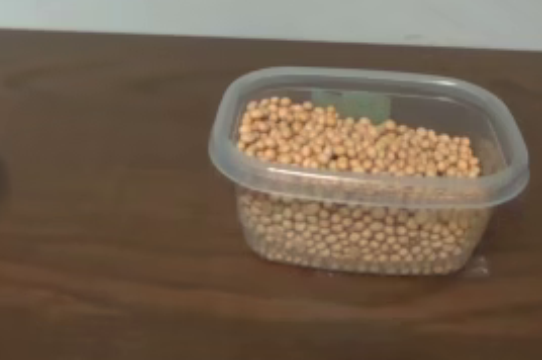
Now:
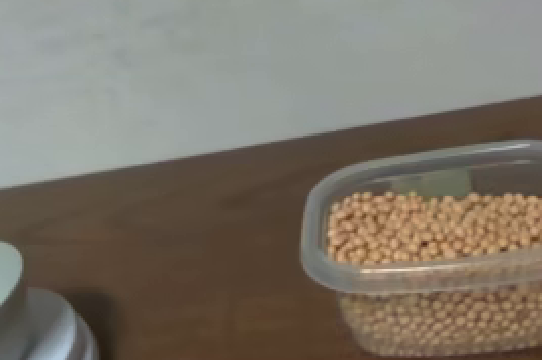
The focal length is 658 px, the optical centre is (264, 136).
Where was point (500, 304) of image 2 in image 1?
[396, 227]
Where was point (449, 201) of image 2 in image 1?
[365, 123]
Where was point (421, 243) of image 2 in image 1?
[332, 156]
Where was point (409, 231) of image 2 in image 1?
[322, 142]
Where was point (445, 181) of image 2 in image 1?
[365, 103]
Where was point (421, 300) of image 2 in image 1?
[322, 210]
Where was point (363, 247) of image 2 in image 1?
[273, 149]
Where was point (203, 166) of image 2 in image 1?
[115, 45]
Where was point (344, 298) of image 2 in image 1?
[245, 195]
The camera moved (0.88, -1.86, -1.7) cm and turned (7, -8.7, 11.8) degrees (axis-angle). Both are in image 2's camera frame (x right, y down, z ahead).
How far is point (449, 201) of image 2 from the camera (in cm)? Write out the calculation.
In image 1: (365, 123)
Lens distortion: small
With the camera's turn undone = (365, 123) rotated by (-7, 8.7, -11.8) degrees = (474, 172)
Parallax in y = 172 − 201 = -29 px
Pixels from centre = 172 − 136 = 36 px
Depth = (focal length × move down − pixels from centre × move ahead) ÷ parallax = (658 × (-1.86) − 36 × (-1.7)) ÷ (-29) = (-1223.88 − (-61.2)) ÷ (-29) = -1162.68 ÷ (-29) = 40.1 cm
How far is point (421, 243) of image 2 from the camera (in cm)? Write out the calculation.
In image 1: (332, 156)
Lens distortion: small
With the camera's turn undone = (332, 156) rotated by (-7, 8.7, -11.8) degrees = (447, 213)
Parallax in y = 213 − 243 = -30 px
Pixels from centre = 213 − 136 = 77 px
Depth = (focal length × move down − pixels from centre × move ahead) ÷ parallax = (658 × (-1.86) − 77 × (-1.7)) ÷ (-30) = (-1223.88 − (-130.9)) ÷ (-30) = -1092.98 ÷ (-30) = 36.4 cm
